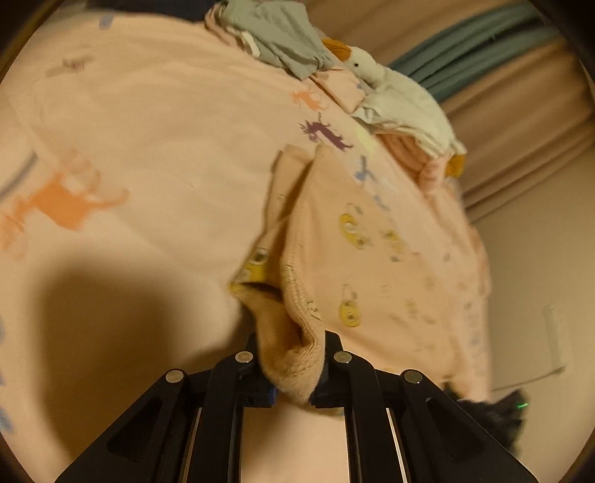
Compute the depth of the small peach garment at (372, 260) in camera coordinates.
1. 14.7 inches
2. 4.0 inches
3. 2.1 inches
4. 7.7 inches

4

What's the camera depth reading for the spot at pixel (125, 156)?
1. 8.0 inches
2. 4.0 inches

2

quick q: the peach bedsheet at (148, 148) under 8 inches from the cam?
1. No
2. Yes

2

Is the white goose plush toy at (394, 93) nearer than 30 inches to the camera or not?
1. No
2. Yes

2

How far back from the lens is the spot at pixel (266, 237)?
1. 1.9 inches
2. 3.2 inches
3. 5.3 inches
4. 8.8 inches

3

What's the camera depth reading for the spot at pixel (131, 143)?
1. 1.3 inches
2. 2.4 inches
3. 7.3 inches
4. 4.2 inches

4

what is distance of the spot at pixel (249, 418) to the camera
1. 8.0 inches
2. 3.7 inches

2

